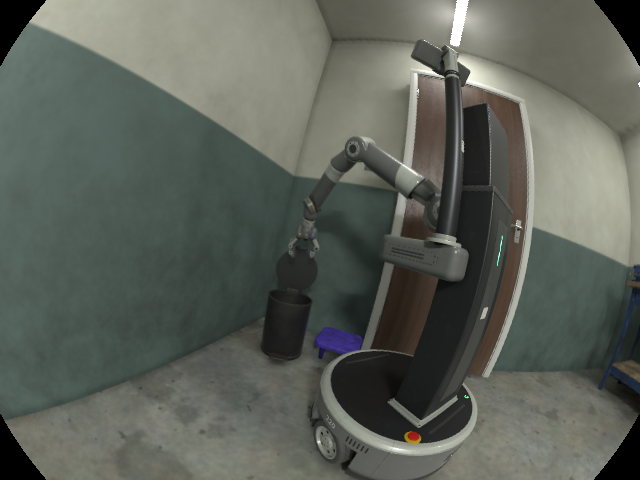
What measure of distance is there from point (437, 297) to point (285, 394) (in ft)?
2.494

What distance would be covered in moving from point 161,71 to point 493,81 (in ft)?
7.365

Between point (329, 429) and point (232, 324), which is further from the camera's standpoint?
point (232, 324)

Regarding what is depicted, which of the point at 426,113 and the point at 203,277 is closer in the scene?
the point at 203,277

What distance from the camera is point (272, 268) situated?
5.157ft

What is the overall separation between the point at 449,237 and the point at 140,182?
902mm

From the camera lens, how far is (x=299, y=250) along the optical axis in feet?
4.261

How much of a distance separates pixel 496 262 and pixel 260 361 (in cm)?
111.8

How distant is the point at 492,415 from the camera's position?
0.613 meters

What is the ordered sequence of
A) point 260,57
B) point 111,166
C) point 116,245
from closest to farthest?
point 111,166 → point 116,245 → point 260,57

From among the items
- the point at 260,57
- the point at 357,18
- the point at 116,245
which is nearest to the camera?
the point at 116,245

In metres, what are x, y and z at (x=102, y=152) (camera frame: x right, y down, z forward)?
(-0.624, -0.251, 0.369)

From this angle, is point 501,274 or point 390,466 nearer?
point 390,466

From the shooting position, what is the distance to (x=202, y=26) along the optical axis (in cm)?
47.3

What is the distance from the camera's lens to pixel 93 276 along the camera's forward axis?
16.01 inches

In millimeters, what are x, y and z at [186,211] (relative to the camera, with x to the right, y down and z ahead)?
(-532, -114, 758)

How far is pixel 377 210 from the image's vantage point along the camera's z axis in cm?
139.1

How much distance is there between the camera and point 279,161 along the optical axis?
1.338m

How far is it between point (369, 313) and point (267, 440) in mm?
1029

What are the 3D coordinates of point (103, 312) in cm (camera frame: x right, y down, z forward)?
(-71.1, 23.8, 43.9)

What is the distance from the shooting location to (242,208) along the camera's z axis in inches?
43.53

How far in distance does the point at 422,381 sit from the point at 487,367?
1129 mm

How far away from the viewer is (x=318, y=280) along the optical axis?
149.5 cm
